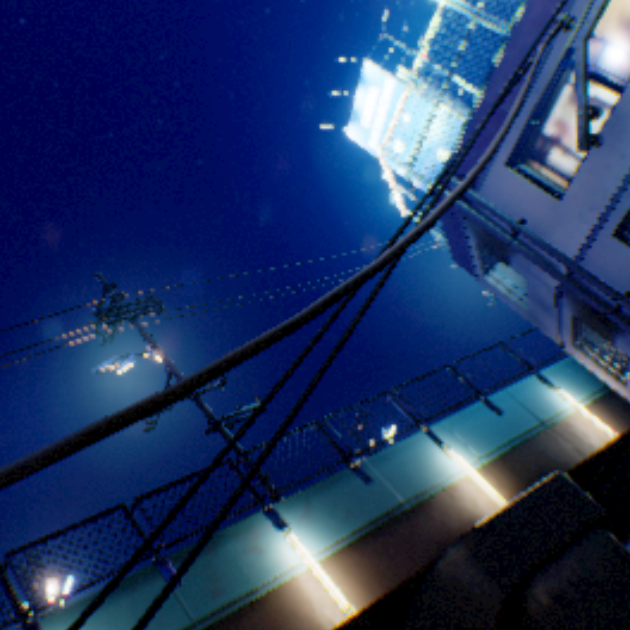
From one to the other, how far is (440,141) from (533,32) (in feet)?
15.1

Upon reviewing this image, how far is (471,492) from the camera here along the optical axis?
18136 mm

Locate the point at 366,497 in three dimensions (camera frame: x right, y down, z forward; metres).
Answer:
(0.97, 3.78, 16.88)

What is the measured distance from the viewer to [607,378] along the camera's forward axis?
20.9 meters

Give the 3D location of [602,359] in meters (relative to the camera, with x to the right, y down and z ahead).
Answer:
(7.23, 1.01, 20.77)

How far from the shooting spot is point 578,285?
18.2 metres

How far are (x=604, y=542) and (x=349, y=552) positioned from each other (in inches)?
219

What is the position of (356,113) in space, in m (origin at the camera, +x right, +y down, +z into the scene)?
(1.20, -6.36, 23.56)

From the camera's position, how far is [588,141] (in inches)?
287

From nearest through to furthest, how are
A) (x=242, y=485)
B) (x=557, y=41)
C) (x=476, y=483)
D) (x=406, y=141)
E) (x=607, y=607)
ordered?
(x=242, y=485) < (x=607, y=607) < (x=557, y=41) < (x=476, y=483) < (x=406, y=141)

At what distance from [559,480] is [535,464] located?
150cm

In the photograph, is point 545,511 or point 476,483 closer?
point 545,511

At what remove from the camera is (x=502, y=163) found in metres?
18.8

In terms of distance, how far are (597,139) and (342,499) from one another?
1094 cm

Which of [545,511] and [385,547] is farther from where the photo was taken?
[545,511]

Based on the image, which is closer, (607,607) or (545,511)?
(607,607)

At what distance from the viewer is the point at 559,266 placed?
18.4m

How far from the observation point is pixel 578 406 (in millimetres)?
21939

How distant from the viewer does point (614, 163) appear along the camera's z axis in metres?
17.0

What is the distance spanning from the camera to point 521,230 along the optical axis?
18.5 metres

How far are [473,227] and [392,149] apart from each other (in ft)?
15.0

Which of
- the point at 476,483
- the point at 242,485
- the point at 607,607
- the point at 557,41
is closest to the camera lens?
the point at 242,485

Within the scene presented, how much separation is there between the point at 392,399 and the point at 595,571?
18.6ft
